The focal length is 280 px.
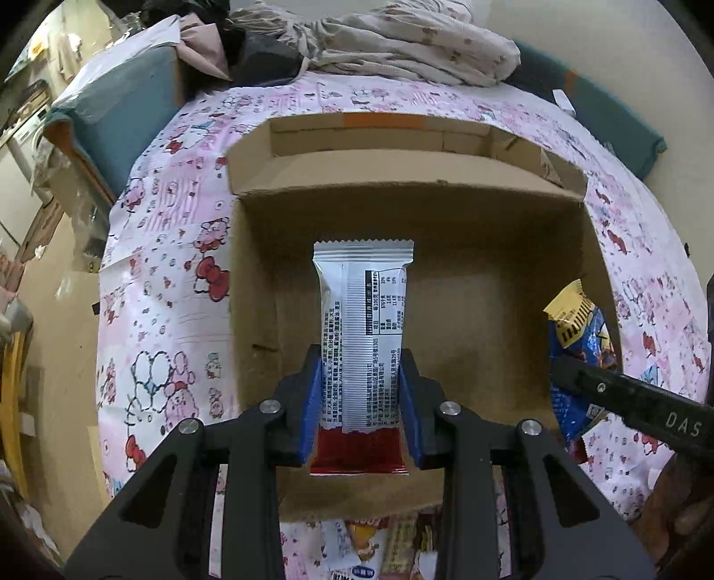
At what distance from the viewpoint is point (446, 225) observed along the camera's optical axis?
0.693 feet

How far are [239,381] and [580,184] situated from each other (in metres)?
0.309

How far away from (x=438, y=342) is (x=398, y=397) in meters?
0.138

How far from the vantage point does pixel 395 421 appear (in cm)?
10.7

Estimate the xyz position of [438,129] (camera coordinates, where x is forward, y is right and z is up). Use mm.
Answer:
(297, 101, 198)

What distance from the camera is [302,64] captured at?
25.79 inches

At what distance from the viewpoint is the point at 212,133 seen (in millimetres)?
402

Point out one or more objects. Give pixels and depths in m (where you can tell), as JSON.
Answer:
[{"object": "cookie bag", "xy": [575, 330], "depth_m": 0.121}, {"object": "open cardboard box", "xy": [469, 209], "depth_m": 0.189}, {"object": "pink cartoon-print bedsheet", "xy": [178, 277], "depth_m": 0.264}, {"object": "teal cushion", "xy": [120, 103]}]

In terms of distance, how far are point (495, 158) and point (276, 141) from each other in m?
0.279

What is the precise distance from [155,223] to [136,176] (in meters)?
0.142

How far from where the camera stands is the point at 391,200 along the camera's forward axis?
17.0 centimetres

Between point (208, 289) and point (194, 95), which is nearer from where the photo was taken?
point (208, 289)

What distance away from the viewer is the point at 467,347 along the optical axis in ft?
0.770

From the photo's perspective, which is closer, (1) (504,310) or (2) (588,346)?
(2) (588,346)

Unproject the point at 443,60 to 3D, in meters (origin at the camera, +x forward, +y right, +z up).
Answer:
(0.631, 0.272, 0.725)

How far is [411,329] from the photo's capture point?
234 millimetres

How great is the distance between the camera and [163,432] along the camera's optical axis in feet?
0.592

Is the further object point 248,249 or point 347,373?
point 248,249
